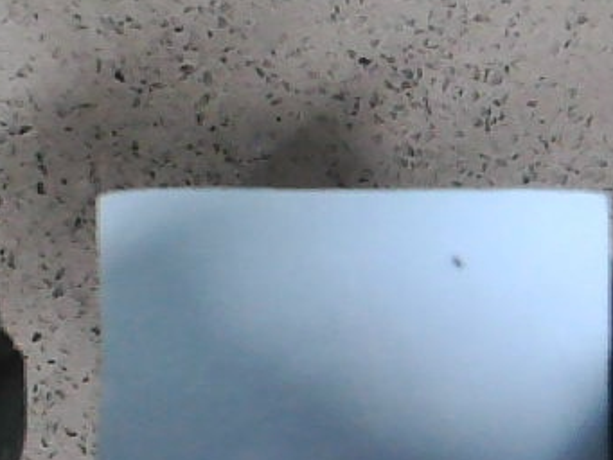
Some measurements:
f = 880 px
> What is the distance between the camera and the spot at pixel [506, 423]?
Approx. 10.1 centimetres
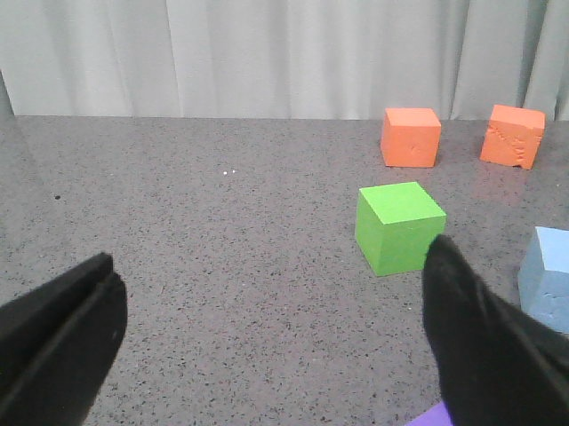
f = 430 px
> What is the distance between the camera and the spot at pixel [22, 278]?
Approx. 41.4 centimetres
